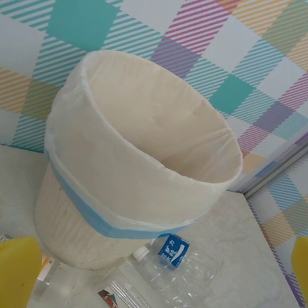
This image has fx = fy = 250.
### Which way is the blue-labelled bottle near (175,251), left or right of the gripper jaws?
That's right.

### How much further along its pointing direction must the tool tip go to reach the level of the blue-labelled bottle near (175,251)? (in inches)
About 11.9in, forward only.

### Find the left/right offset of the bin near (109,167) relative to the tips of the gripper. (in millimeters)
57mm left to line up with the bin near (109,167).

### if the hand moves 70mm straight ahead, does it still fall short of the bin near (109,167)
yes

